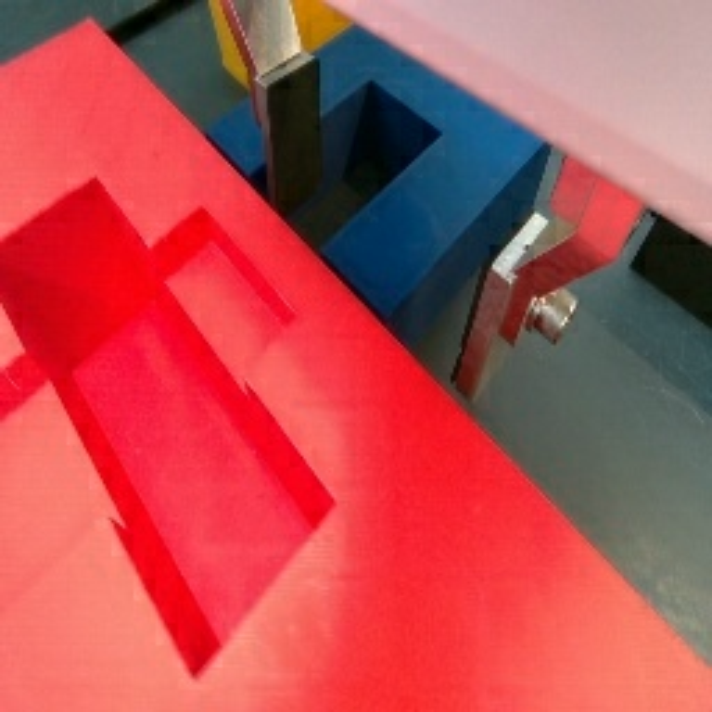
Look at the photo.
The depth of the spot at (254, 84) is 14.6 cm.
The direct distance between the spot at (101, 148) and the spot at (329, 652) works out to 12.6 cm.
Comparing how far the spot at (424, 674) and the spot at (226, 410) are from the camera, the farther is the spot at (226, 410).
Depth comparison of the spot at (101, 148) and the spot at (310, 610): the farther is the spot at (101, 148).
